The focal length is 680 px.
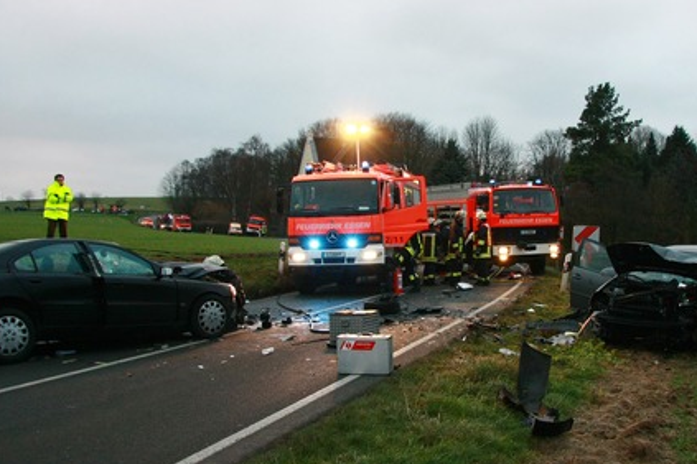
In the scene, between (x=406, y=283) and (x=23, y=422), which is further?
(x=406, y=283)

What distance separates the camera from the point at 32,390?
691cm

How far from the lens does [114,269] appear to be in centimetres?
933

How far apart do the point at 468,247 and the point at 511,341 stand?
1137 cm

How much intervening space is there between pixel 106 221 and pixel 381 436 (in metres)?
75.2

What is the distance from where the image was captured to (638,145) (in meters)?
74.5

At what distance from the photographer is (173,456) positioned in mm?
4811

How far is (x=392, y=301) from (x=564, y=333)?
141 inches

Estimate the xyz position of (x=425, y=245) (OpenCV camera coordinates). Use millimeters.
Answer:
(2194, 400, 18942)

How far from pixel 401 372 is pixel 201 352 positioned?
301 centimetres

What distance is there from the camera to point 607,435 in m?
5.13

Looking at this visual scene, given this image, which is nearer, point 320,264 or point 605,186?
point 320,264

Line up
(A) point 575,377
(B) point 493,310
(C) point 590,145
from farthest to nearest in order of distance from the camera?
(C) point 590,145 > (B) point 493,310 > (A) point 575,377

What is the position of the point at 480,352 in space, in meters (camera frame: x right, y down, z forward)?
(1.69, 1.55, 8.52)

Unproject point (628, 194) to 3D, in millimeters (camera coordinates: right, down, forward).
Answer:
(20108, -2668, 47200)

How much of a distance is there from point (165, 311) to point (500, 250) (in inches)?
555

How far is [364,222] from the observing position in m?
15.0

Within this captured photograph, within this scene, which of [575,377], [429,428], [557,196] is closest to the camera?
[429,428]

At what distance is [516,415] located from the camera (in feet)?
18.4

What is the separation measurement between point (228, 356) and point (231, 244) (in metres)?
28.3

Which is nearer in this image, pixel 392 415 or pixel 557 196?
pixel 392 415

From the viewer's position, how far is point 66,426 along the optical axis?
563cm

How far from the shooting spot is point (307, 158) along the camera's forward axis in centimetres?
3058
